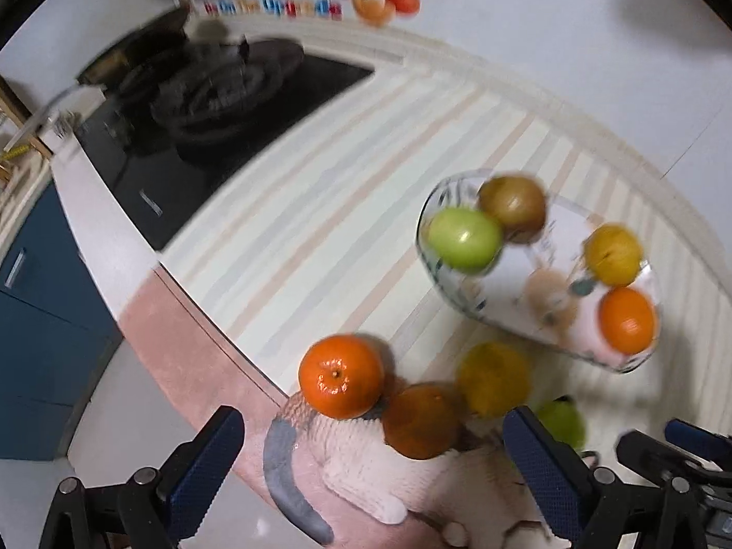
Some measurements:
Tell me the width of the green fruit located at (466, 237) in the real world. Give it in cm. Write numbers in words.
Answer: Six centimetres
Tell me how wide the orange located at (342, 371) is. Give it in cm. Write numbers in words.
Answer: Six centimetres
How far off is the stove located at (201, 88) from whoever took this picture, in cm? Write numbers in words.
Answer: Thirty-six centimetres
